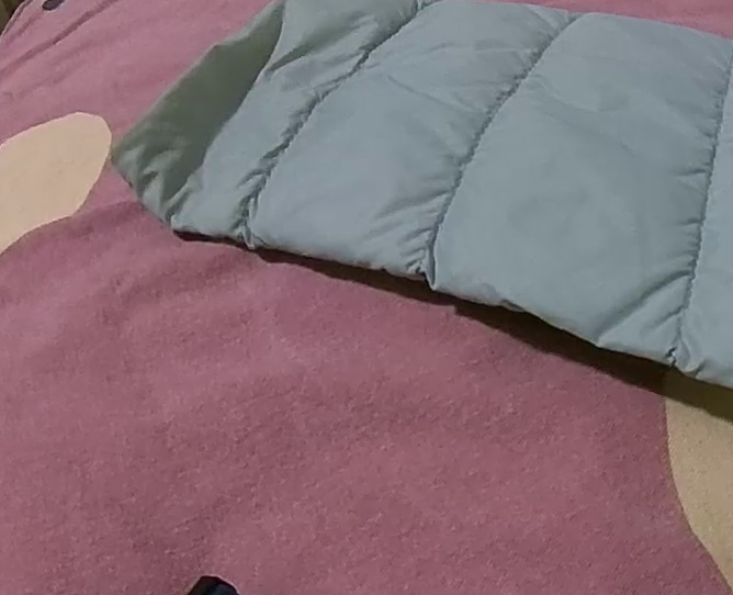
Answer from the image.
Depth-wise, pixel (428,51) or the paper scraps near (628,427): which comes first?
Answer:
I can't see the paper scraps here.
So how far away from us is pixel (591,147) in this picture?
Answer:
approximately 5.8 inches
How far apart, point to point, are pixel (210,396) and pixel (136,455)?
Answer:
approximately 0.8 inches
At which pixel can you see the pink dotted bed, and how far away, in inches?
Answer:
(418,508), 4.3 inches
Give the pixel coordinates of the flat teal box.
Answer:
I can't find the flat teal box in this picture.
